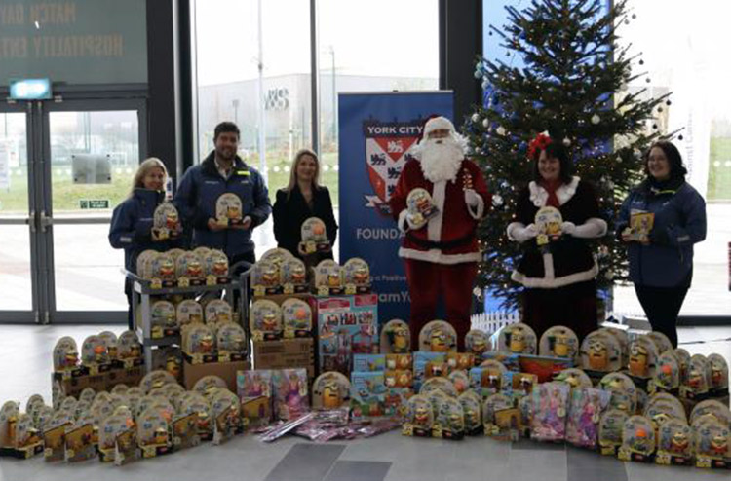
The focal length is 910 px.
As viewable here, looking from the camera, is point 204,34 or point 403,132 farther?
point 204,34

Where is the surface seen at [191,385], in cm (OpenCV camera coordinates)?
(-95, 79, 497)

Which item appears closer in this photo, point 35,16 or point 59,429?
point 59,429

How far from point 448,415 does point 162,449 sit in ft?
4.56

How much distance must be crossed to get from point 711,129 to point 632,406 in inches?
188

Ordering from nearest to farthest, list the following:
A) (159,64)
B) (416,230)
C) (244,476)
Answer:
(244,476), (416,230), (159,64)

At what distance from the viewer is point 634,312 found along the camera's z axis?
328 inches

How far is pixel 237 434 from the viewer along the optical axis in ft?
15.3

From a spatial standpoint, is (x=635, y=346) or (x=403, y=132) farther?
(x=403, y=132)

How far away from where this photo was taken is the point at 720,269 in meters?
8.52

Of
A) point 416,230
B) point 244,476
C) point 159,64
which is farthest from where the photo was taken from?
point 159,64

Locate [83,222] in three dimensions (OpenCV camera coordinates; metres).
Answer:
(-2.67, -0.17, 8.65)

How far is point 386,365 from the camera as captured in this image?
4938mm

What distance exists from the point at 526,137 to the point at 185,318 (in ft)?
8.13

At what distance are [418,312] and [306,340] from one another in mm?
755

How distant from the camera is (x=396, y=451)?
171 inches

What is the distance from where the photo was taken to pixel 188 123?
8555 millimetres

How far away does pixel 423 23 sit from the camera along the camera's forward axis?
826 centimetres

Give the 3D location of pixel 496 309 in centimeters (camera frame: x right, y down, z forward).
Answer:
(111, 58, 775)

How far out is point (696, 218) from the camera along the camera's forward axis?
5121 millimetres

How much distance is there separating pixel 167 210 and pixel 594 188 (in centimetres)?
253

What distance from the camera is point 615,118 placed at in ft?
19.6

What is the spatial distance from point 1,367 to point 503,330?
12.3ft
